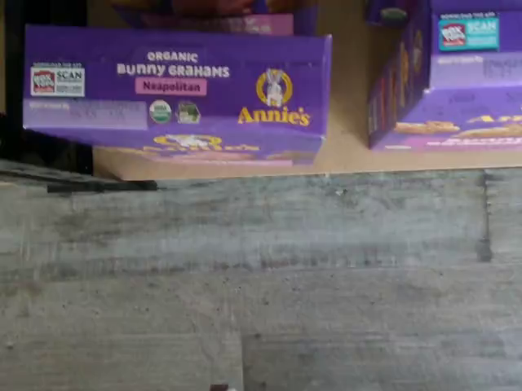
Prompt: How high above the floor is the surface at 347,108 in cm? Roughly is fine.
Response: 7

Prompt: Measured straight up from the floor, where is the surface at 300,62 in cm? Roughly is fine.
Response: 27

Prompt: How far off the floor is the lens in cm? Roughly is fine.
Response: 48

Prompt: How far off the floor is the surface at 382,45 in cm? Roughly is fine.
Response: 8

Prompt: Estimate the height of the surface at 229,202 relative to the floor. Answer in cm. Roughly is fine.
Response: 0

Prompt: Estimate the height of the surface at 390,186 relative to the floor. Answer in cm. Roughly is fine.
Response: 0

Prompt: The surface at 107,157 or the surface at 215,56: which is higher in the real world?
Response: surface at 215,56

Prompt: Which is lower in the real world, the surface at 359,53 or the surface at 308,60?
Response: surface at 359,53

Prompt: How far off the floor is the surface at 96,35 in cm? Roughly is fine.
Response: 28

